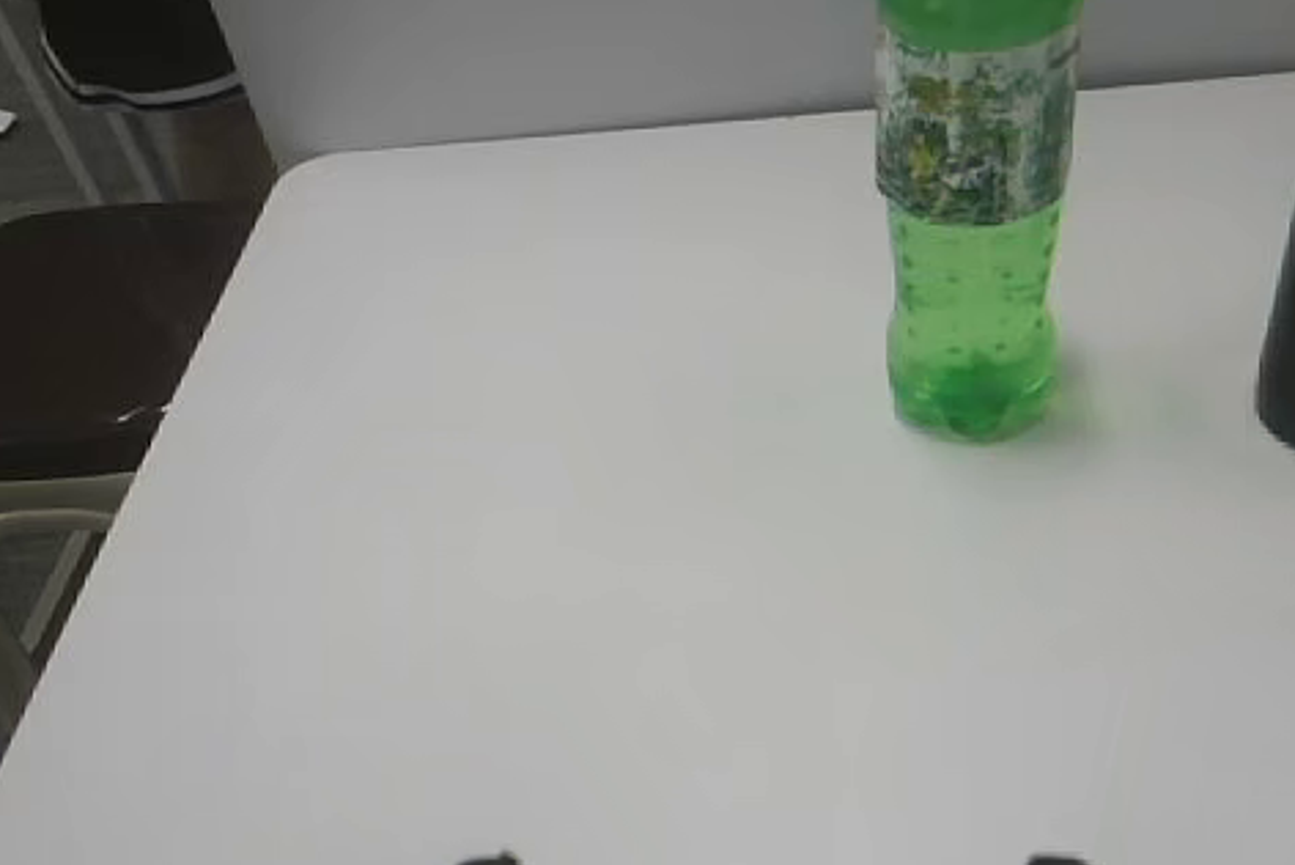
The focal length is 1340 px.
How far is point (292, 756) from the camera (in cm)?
38.7
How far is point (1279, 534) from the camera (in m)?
0.411
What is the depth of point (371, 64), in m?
0.582
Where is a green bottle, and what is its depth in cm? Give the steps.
Position in the image: (975, 215)
Opposite edges: (887, 211), (1060, 211)
Size in the image = 1060 - 887 = 173 px
Physical size ≈ 5.0 cm
Distance = focal length × physical size / size in the image = 1340 × 5.0 / 173 = 38.7 cm
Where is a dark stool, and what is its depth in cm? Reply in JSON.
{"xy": [17, 339], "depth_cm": 77.0}
